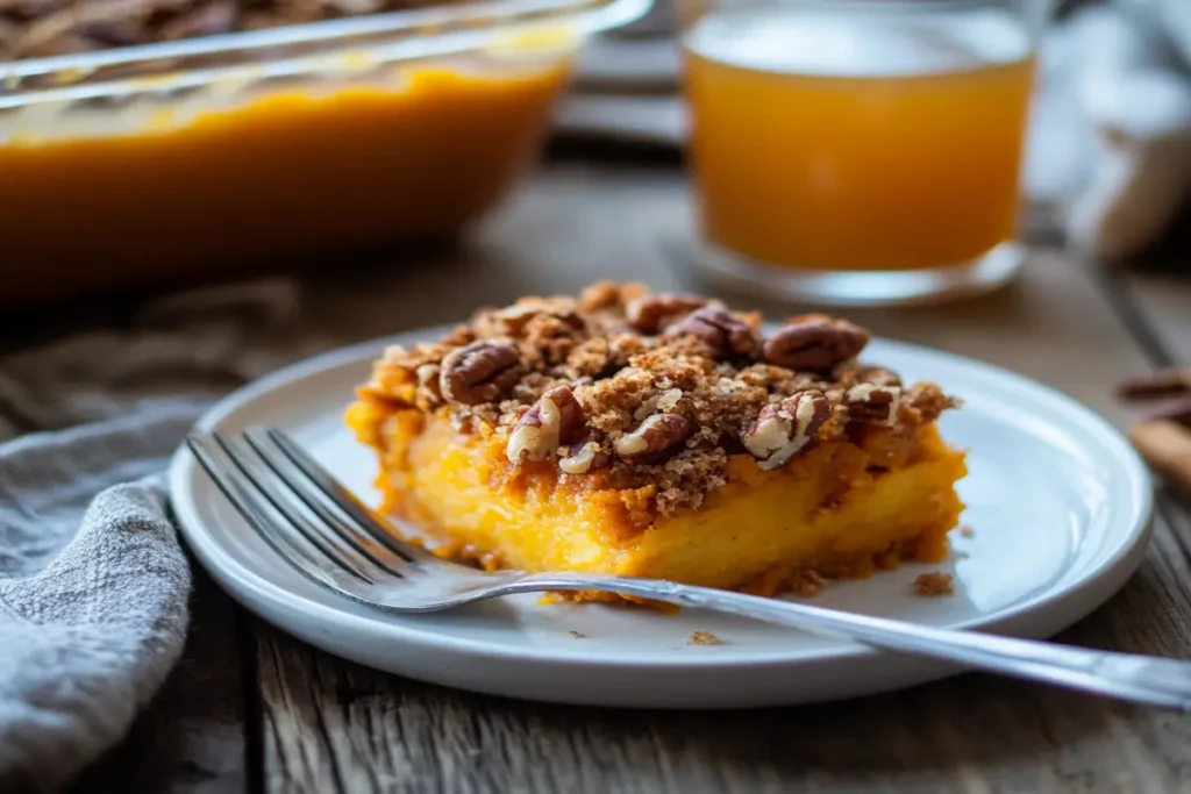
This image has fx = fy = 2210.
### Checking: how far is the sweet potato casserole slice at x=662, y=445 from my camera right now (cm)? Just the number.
43.8

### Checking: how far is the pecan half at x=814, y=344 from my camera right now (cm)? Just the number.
47.7

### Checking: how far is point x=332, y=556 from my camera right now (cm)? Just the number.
45.1

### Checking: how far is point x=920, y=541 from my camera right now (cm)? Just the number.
46.1

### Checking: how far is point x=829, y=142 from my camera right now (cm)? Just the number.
63.0

